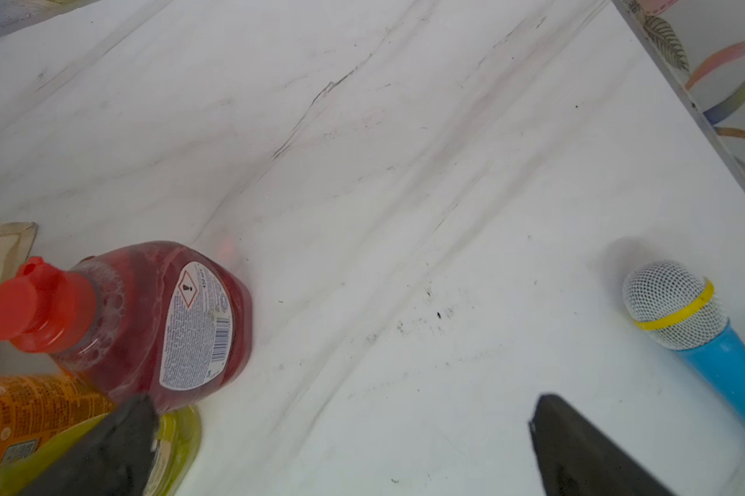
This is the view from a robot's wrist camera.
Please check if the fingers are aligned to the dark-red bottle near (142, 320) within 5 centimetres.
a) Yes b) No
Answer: b) No
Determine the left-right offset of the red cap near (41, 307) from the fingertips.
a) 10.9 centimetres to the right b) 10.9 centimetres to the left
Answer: b) 10.9 centimetres to the left
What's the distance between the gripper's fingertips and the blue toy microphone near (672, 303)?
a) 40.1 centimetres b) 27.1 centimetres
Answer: b) 27.1 centimetres
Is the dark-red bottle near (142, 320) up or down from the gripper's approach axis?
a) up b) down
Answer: b) down
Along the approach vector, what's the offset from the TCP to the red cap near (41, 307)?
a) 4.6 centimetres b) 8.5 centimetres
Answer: a) 4.6 centimetres
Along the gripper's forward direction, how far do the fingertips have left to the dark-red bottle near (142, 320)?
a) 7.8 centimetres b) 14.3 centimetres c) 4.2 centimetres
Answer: a) 7.8 centimetres
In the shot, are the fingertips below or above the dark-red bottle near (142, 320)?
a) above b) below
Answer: b) below
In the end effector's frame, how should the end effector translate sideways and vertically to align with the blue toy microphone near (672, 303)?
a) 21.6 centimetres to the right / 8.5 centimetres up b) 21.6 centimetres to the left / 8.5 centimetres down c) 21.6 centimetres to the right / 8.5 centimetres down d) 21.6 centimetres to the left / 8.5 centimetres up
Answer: c) 21.6 centimetres to the right / 8.5 centimetres down
